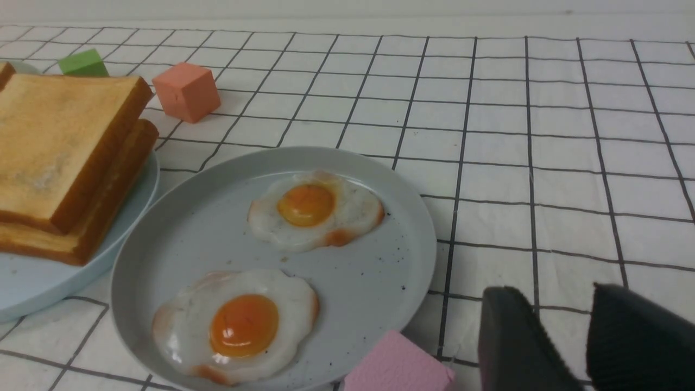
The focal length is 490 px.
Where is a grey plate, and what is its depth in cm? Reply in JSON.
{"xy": [380, 260], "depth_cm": 29.3}
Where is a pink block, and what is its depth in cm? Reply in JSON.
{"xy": [396, 366], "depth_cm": 21.0}
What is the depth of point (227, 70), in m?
0.486
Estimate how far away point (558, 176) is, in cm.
33.8
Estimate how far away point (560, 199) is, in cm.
32.1
